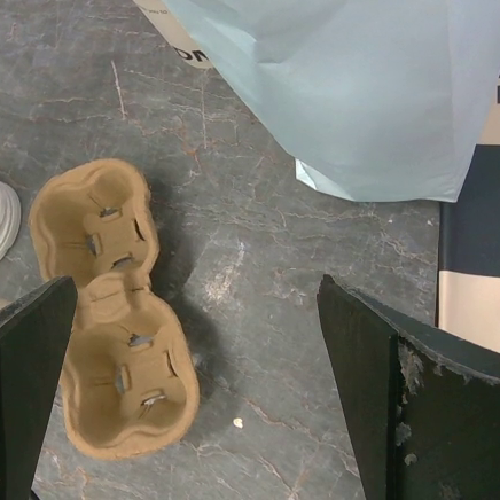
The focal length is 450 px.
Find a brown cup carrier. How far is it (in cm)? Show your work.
Position in the image: (112, 305)
Edges: (89, 163), (140, 453)
Size in pixels = sqrt((140 - 89)^2 + (453 - 163)^2) = 294 px
True size ≈ 21.0 cm
Distance = focal length * true size / size in pixels = 450 * 21.0 / 294 = 32.1 cm
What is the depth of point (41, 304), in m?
0.12
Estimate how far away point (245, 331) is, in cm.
33.1
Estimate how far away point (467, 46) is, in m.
0.15
